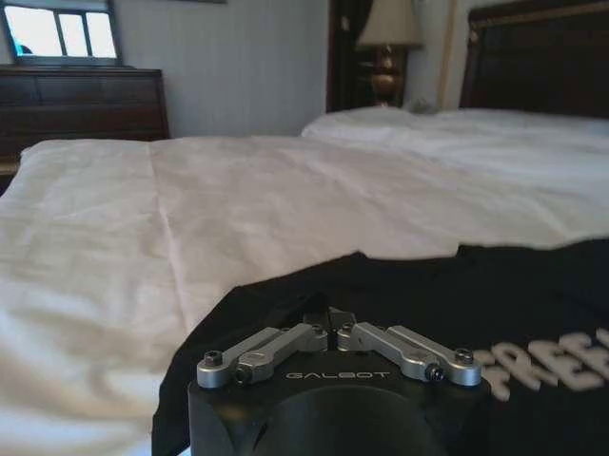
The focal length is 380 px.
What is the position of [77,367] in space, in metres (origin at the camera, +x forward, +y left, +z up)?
(0.304, 0.187, -0.109)

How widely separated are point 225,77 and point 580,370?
3394mm

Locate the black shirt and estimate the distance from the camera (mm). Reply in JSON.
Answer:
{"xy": [533, 295], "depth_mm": 423}

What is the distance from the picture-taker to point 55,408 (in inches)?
10.32

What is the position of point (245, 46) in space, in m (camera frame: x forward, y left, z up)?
(3.211, 0.529, 1.619)

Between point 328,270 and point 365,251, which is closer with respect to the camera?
point 328,270

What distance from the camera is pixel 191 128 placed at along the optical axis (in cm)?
326.0

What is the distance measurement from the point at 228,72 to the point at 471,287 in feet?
10.717

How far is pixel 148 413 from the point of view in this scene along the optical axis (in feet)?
0.829

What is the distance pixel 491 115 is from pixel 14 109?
277.5cm

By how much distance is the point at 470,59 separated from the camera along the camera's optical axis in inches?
81.23

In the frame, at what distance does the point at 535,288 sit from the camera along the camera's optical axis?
0.436m

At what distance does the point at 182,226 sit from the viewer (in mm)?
562

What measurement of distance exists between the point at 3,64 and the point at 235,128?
168.2 cm

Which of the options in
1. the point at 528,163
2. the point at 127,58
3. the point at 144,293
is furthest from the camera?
the point at 127,58

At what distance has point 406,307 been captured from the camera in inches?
15.64

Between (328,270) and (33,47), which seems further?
(33,47)

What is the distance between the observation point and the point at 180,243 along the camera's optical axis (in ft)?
1.636
